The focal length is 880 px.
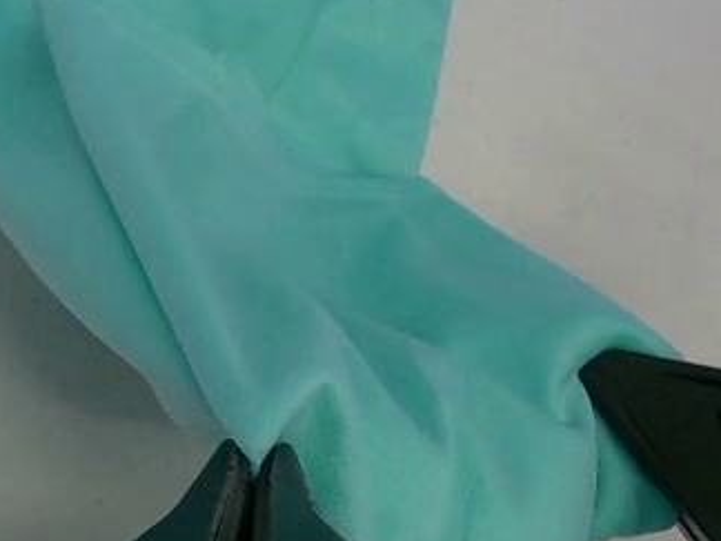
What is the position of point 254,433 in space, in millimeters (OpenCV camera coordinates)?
(-18, 27, 144)

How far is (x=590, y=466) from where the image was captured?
8.58 inches

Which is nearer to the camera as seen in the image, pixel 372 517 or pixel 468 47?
pixel 372 517

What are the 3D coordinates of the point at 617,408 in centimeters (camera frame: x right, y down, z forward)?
(6.7, 3.7, 23.4)

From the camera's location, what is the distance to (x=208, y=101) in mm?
269

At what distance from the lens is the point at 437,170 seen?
402mm

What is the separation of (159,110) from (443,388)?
0.378 feet

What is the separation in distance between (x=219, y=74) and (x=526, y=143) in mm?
186

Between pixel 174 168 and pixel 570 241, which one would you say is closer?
pixel 174 168

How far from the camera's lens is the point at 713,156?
21.36 inches

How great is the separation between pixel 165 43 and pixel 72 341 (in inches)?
4.00

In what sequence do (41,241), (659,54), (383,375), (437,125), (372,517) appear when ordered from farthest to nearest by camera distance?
(659,54)
(437,125)
(41,241)
(383,375)
(372,517)

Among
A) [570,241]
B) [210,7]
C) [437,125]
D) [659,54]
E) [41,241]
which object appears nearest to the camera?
[41,241]

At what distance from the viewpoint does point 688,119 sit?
0.530 m

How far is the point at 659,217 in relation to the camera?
1.651 ft

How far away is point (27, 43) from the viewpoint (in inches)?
10.61

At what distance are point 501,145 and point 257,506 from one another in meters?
0.342

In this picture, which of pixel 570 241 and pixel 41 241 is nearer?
pixel 41 241

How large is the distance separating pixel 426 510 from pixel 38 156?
145 mm

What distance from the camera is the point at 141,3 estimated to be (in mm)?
303

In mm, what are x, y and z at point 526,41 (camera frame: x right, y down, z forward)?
(80, -111, 449)

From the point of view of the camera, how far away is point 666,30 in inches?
20.69

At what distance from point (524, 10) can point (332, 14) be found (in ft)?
0.432
